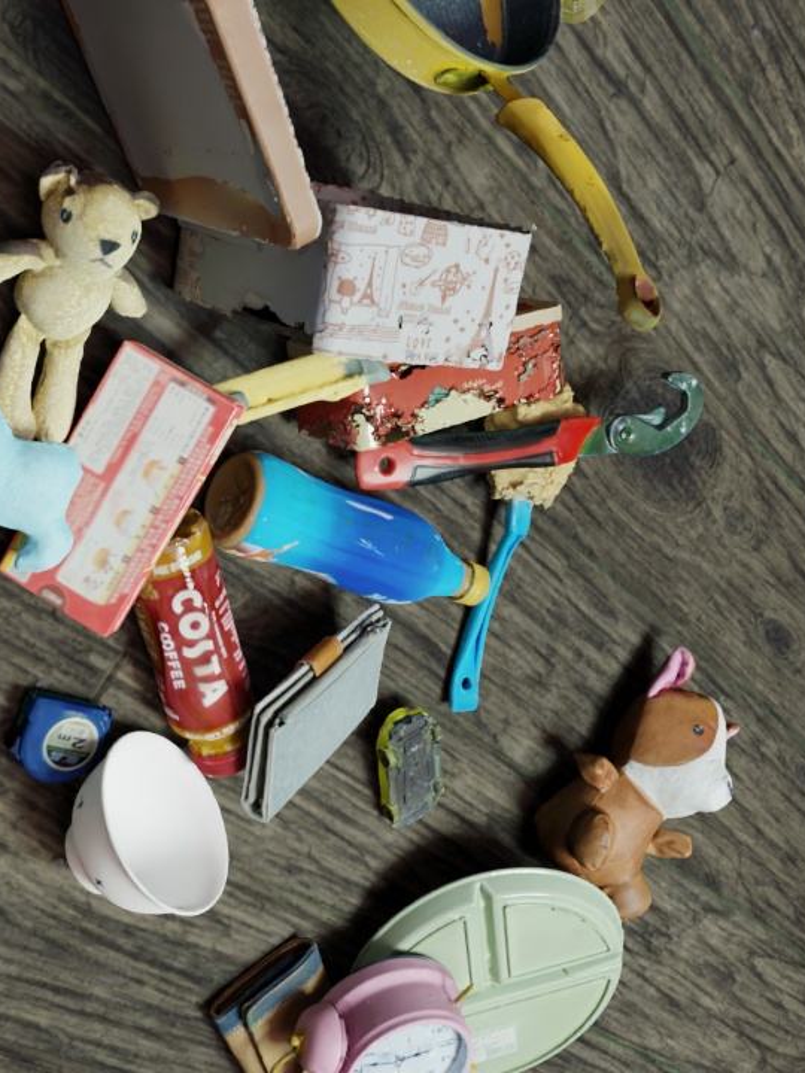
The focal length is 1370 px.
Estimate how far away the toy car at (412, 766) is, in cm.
99.9
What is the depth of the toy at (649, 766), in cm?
110.3
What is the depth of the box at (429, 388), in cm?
86.9
